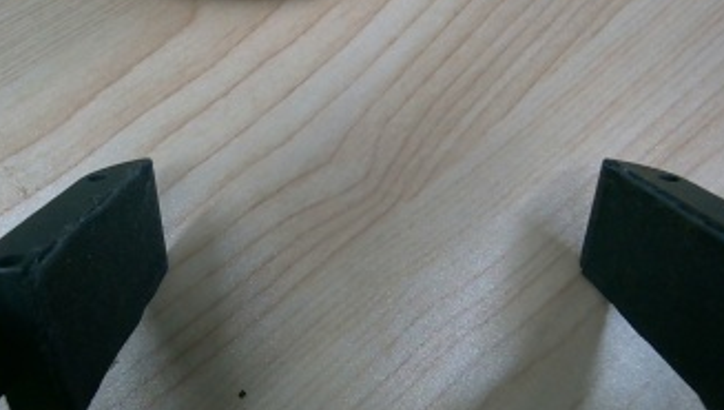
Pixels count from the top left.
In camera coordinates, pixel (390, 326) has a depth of 9.5 cm.
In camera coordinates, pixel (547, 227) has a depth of 10.5 cm.
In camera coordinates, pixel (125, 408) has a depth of 8.6 cm.
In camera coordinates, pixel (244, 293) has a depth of 9.6 cm.
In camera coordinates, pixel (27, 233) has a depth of 6.2 cm.
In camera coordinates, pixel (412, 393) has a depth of 9.1 cm.
